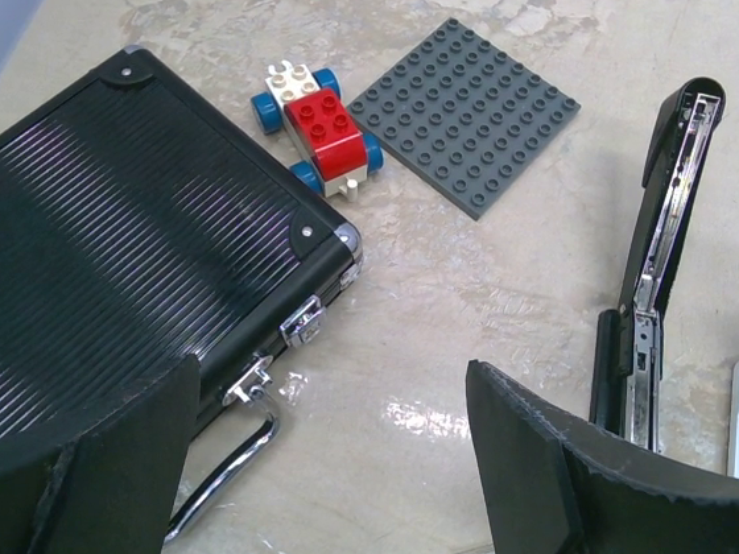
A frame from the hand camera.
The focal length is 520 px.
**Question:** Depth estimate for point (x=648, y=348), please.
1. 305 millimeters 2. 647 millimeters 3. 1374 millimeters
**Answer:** 1

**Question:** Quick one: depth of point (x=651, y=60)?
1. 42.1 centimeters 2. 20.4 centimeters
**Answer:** 1

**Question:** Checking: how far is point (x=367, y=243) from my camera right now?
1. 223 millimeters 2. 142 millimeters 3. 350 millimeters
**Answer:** 3

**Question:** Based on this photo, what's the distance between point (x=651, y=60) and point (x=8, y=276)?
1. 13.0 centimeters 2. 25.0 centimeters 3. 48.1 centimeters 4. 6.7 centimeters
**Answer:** 3

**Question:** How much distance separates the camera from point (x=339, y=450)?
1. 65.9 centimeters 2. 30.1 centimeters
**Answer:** 2

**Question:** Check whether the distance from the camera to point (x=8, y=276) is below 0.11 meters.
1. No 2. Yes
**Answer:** 1

